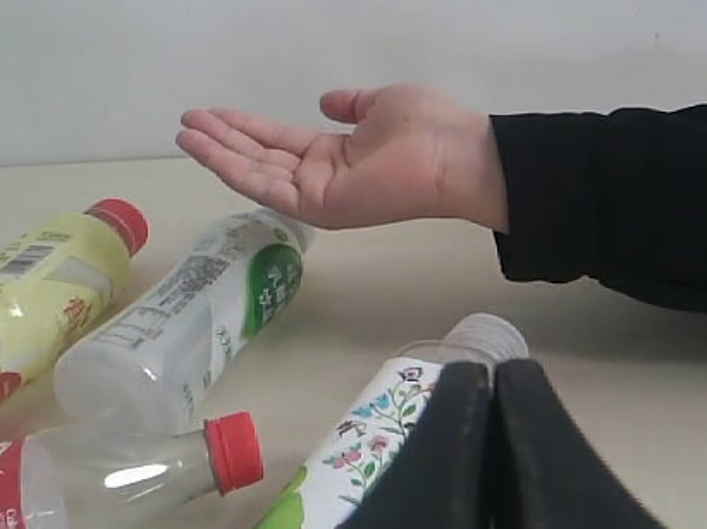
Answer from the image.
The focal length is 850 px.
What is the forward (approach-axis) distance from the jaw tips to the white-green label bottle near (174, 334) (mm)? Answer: 242 mm.
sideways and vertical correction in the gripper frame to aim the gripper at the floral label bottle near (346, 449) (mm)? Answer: Left 50 mm, then down 131 mm.
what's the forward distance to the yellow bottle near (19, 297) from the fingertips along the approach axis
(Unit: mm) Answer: 289 mm.
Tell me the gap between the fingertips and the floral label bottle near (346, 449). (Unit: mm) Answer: 217 mm.
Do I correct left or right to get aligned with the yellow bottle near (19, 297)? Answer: Left.
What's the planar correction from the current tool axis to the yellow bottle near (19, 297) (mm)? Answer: Left 232 mm, then down 130 mm.
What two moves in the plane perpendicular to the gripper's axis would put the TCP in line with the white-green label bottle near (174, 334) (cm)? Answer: Left 14 cm, then down 13 cm.
